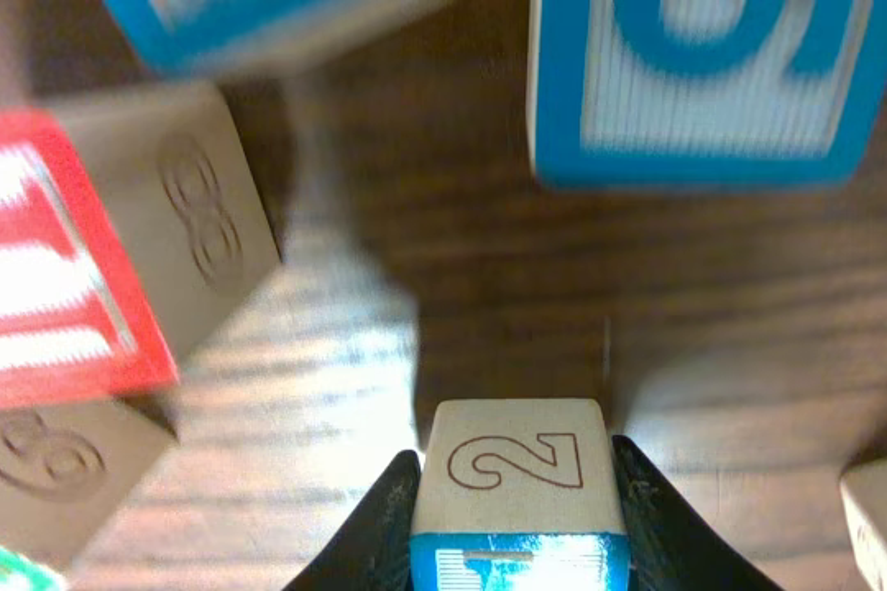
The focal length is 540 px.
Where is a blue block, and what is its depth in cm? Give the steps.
Position in the image: (693, 91)
Edge pixels: (529, 93), (882, 93)
Size in the image = 882 - 529 = 353 px
True size ~ 3.0 cm
Depth = focal length * true size / size in the image = 540 * 3.0 / 353 = 4.6 cm
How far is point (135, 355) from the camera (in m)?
0.060
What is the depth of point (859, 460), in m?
0.102
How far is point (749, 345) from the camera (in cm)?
9.2
